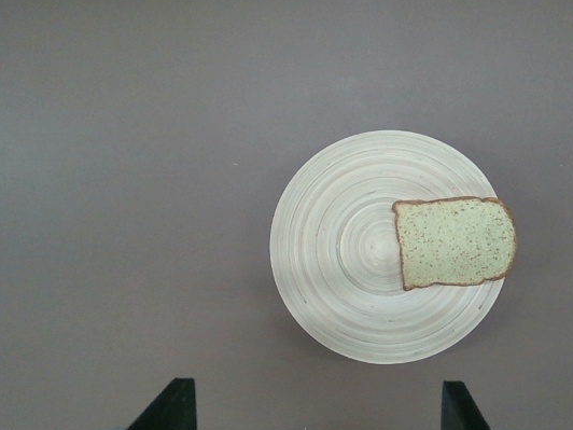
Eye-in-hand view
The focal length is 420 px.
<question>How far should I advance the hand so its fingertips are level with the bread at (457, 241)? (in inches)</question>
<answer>13.7 inches.</answer>
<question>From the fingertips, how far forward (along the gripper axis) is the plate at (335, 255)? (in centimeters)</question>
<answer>38.9 centimeters.</answer>
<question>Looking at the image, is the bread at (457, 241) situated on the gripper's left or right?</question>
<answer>Right.</answer>
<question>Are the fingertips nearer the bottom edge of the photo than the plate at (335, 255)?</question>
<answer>Yes.</answer>
